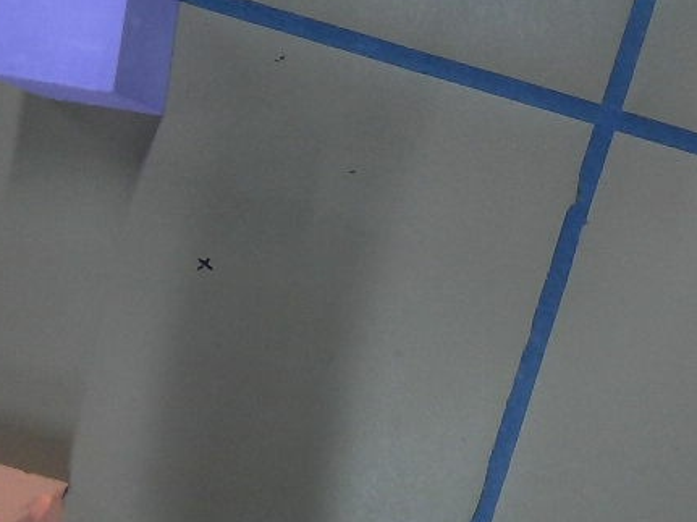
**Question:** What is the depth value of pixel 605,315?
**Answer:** 35.4 centimeters

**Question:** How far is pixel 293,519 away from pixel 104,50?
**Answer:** 23.3 centimeters

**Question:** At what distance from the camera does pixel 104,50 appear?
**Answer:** 31.0 centimeters

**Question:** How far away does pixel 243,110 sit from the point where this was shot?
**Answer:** 36.6 centimeters

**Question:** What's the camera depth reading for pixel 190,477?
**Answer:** 37.5 centimeters

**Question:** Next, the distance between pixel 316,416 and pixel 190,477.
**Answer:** 6.9 centimeters

